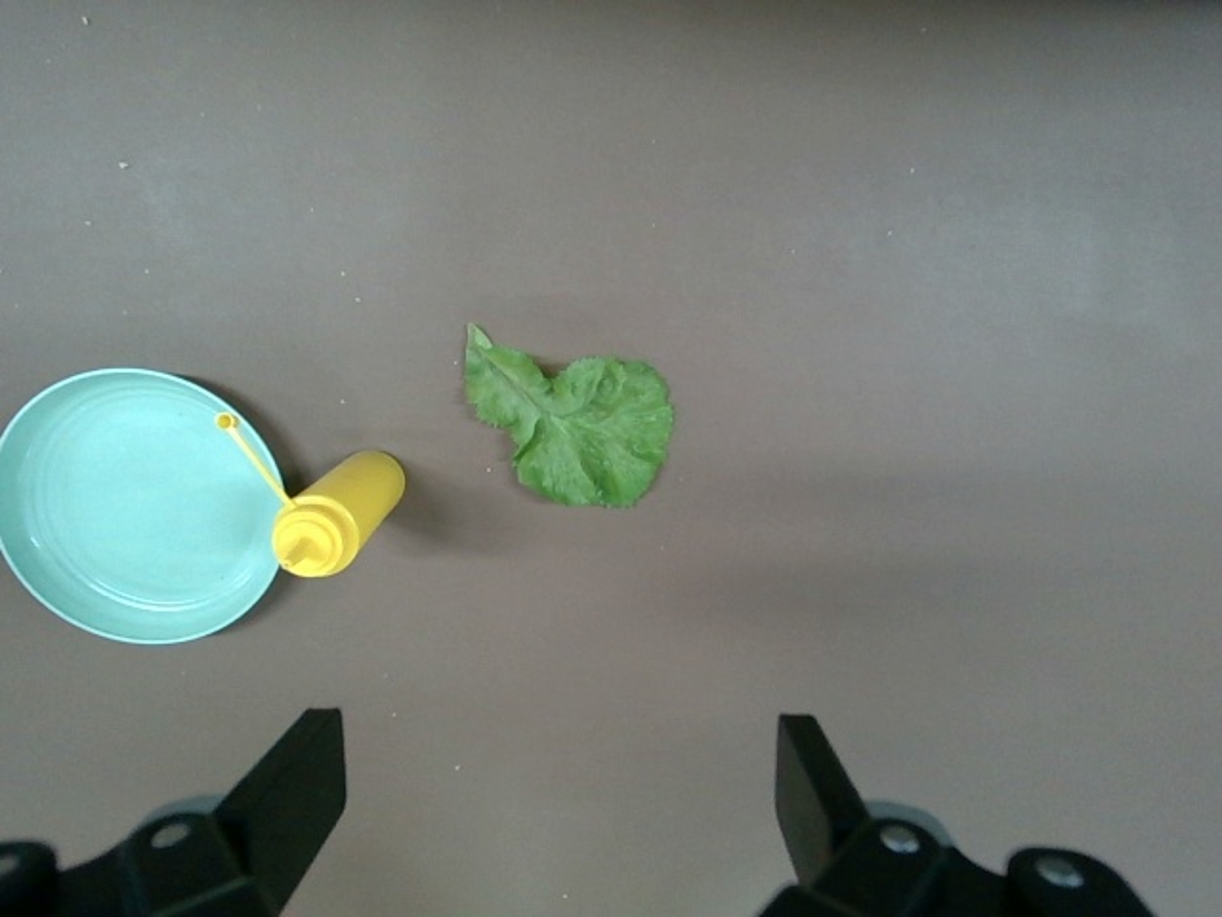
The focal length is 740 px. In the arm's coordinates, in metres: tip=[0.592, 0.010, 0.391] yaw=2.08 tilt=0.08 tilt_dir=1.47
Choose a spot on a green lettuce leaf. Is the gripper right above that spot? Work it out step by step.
Green lettuce leaf: pixel (573, 428)
Spot straight below the gripper: (561, 460)
Error right in the picture: about 0.010 m
Error up in the picture: about 0.023 m
Picture right, in the arm's axes = (cos(yaw), sin(yaw)) = (cos(2.08), sin(2.08)) = (-0.487, 0.873)
Picture up, in the arm's axes = (-sin(yaw), cos(yaw)) = (-0.873, -0.487)
Move = error right * picture right + error up * picture up = 0.010 * (-0.487, 0.873) + 0.023 * (-0.873, -0.487) = (-0.025, -0.002) m
New position = tip + move = (0.592, 0.010) + (-0.025, -0.002) = (0.567, 0.008) m
Length of the move = sqrt((-0.025)^2 + (-0.002)^2) = 0.025 m
Lined up (within 0.02 m)? 0.025 >= 0.02, so no
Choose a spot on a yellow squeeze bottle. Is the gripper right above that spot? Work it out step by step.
Yellow squeeze bottle: pixel (342, 511)
Spot straight below the gripper: (561, 460)
Error right in the picture: about -0.121 m
Error up in the picture: about -0.005 m
Picture right, in the arm's axes = (cos(yaw), sin(yaw)) = (cos(2.08), sin(2.08)) = (-0.487, 0.873)
Picture up, in the arm's axes = (-sin(yaw), cos(yaw)) = (-0.873, -0.487)
Move = error right * picture right + error up * picture up = -0.121 * (-0.487, 0.873) + (-0.005) * (-0.873, -0.487) = (0.063, -0.103) m
New position = tip + move = (0.592, 0.010) + (0.063, -0.103) = (0.655, -0.093) m
Length of the move = sqrt(0.063^2 + (-0.103)^2) = 0.121 m
Lined up (within 0.02 m)? 0.121 >= 0.02, so no
